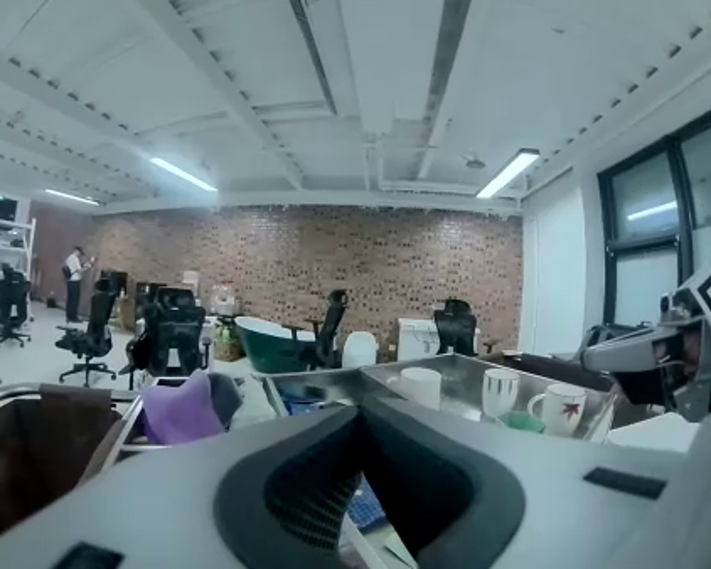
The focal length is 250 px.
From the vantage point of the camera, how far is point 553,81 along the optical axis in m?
1.365

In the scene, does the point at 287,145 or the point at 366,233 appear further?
the point at 366,233

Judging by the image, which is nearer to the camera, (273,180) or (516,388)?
(516,388)

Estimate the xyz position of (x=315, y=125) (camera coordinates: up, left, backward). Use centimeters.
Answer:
(168.3, 42.2, -240.7)

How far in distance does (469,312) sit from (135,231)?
5.811 metres

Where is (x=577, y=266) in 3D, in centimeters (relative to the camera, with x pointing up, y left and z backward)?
(18.0, -243.3, -227.2)

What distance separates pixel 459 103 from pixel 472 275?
2.393m

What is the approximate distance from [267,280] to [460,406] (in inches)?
142.34

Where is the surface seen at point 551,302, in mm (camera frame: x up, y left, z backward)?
(-237, -2472, -2744)

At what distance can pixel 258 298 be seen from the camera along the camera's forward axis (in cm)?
382.5

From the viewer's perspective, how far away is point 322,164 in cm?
332.4

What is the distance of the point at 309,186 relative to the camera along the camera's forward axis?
3.813 m

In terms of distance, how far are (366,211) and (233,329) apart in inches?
103.47

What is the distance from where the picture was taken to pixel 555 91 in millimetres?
1463

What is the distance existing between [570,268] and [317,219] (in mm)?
3423

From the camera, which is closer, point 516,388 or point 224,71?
point 516,388

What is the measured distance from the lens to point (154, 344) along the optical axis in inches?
70.16

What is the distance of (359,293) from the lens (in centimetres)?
370.0

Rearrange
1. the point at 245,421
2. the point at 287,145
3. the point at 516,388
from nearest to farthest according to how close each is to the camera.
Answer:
the point at 245,421
the point at 516,388
the point at 287,145

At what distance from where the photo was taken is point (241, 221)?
3.866 m

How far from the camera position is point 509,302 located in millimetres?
3533

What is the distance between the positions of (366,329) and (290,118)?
2.861 metres

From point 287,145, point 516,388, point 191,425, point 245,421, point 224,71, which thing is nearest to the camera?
point 191,425
